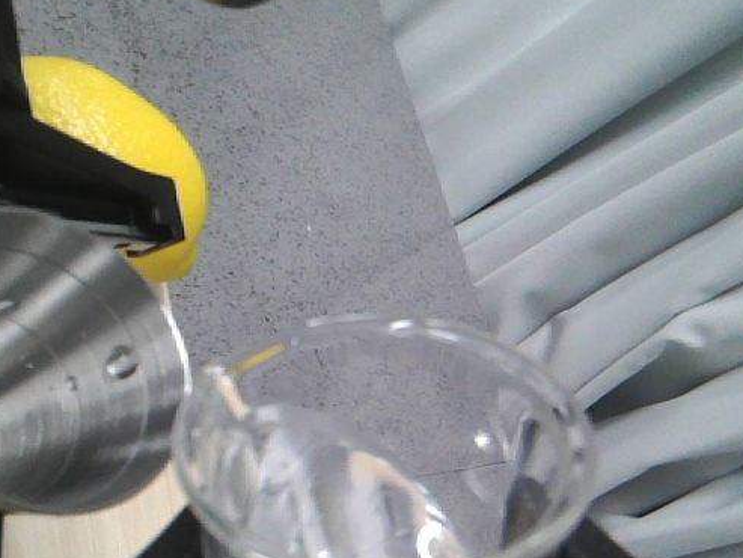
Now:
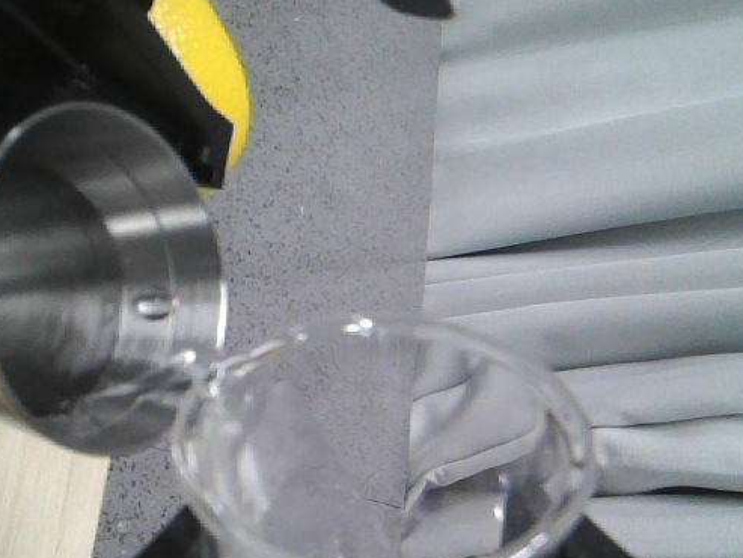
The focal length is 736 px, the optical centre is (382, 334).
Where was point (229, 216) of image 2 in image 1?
[241, 263]
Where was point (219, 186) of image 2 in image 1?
[183, 237]
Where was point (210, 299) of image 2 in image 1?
[164, 339]
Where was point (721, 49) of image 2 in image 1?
out of view
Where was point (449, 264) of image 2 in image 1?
[478, 219]
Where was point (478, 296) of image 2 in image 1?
[516, 237]
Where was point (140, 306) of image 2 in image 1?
[110, 369]
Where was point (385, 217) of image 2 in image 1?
[395, 203]
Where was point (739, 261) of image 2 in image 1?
out of view
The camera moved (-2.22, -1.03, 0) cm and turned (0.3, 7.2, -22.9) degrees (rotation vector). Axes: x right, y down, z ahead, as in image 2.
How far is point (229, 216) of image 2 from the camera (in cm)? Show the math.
In image 1: (241, 263)
Lens distortion: small
With the camera's turn undone = (241, 263) rotated by (-0.3, -7.2, 22.9) degrees = (185, 195)
Disparity in x = 185 - 229 = -44 px
Pixels from centre = 185 - 382 = -197 px
Depth = (focal length × move right - pixels from centre × move ahead) / disparity = (736 × (-2.22) - (-197) × 0) / (-44) = (-1633.92 - 0) / (-44) = -1633.92 / (-44) = 37.1 cm
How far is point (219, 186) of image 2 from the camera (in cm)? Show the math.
In image 1: (183, 237)
Lens distortion: small
With the camera's turn undone = (183, 237) rotated by (-0.3, -7.2, 22.9) degrees = (138, 146)
Disparity in x = 138 - 219 = -81 px
Pixels from centre = 138 - 382 = -244 px
Depth = (focal length × move right - pixels from centre × move ahead) / disparity = (736 × (-2.22) - (-244) × 0) / (-81) = (-1633.92 - 0) / (-81) = -1633.92 / (-81) = 20.2 cm
